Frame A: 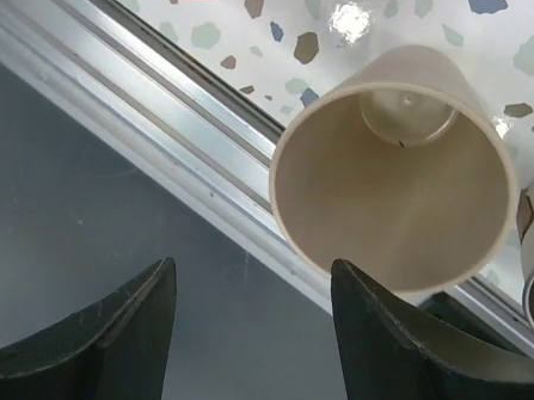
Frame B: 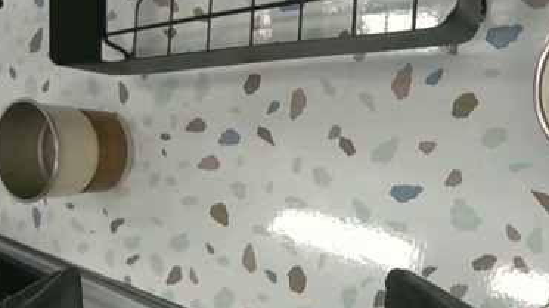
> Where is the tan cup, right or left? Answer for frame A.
Right
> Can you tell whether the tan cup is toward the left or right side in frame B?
Left
